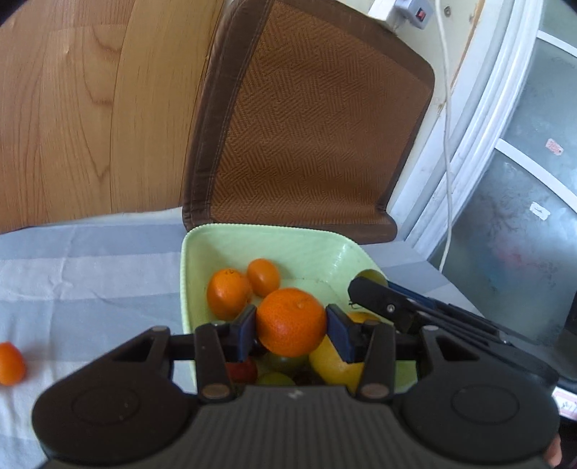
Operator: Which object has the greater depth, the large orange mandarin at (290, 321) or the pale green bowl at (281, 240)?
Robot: pale green bowl
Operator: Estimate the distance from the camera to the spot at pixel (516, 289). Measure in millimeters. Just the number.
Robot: 362
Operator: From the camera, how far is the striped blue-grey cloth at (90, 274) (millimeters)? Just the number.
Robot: 195
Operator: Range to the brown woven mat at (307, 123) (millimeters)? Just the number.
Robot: 305
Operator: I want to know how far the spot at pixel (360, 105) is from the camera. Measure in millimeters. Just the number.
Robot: 320
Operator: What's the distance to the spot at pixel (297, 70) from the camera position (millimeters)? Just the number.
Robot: 245
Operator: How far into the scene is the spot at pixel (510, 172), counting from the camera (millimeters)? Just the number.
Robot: 350
